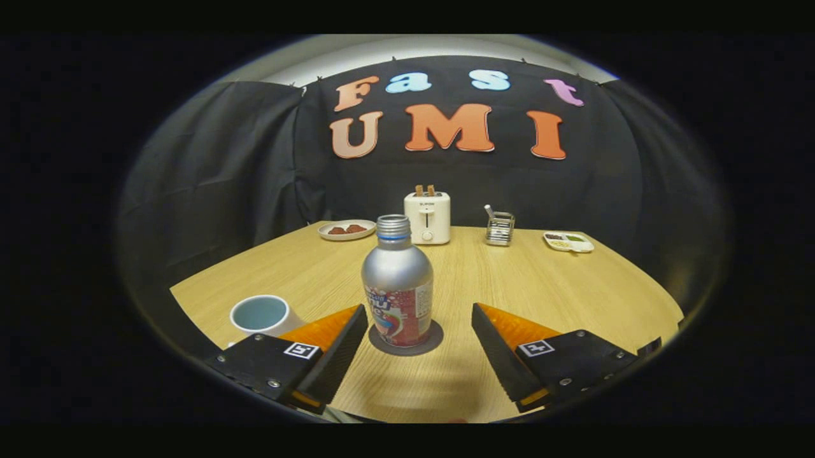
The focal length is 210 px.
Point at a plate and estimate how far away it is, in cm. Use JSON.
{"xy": [354, 221], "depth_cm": 83.6}
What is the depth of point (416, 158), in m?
0.831
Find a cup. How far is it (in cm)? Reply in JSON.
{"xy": [262, 315], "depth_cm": 16.7}
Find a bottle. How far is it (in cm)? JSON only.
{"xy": [397, 269], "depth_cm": 17.3}
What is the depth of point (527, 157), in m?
0.681
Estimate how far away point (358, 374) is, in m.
0.164
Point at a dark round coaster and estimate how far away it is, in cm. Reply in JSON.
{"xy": [437, 334], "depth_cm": 24.0}
